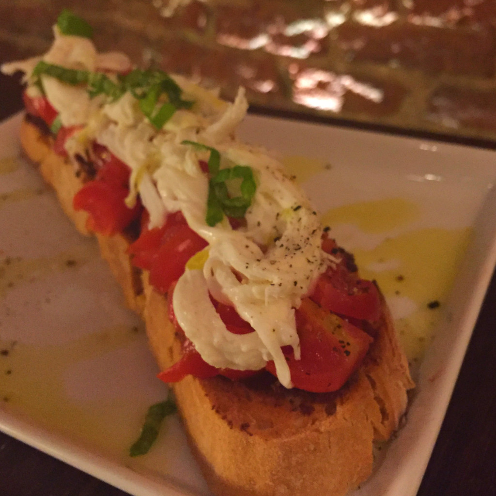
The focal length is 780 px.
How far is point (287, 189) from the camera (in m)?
0.217
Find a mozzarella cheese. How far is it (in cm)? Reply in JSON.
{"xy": [180, 184], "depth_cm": 22.3}
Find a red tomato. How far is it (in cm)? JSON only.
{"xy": [324, 349], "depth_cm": 19.3}
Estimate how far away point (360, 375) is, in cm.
19.9
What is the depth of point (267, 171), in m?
0.222
